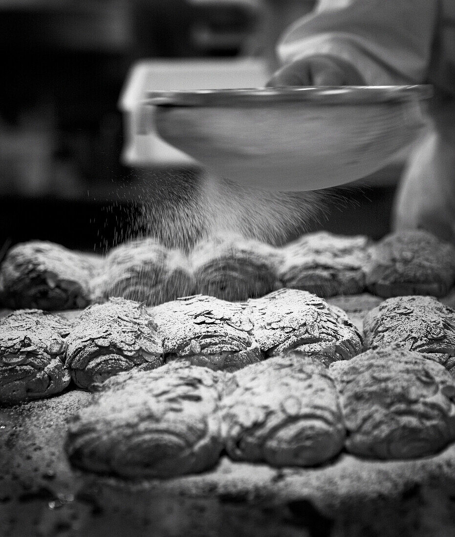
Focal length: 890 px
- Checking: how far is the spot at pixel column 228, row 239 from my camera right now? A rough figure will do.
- 0.56 m.
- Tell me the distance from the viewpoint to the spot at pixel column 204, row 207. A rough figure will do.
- 0.47 m.
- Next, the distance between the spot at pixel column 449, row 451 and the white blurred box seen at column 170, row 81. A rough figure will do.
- 0.61 m.
